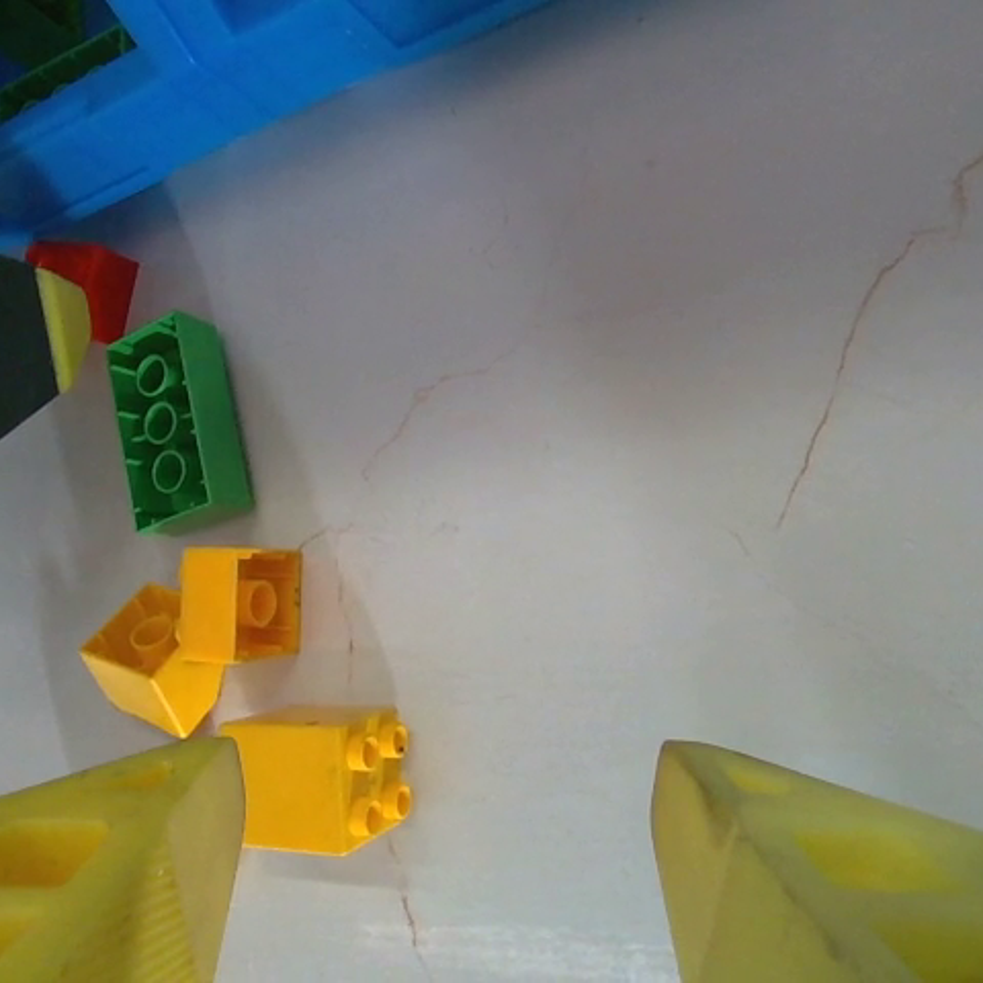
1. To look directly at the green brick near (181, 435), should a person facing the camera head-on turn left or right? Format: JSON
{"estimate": "right"}
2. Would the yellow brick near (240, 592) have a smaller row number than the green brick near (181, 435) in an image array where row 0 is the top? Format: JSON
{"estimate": "no"}
